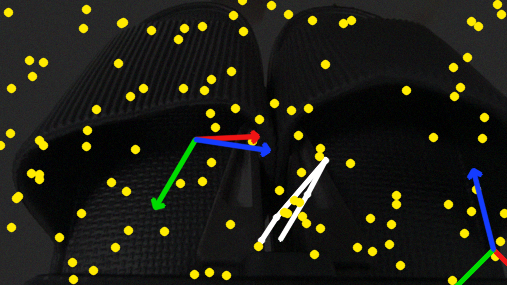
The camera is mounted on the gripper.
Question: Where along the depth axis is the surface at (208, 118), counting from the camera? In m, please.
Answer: The camera is separated from the surface at (208, 118) by 0.172 meters.

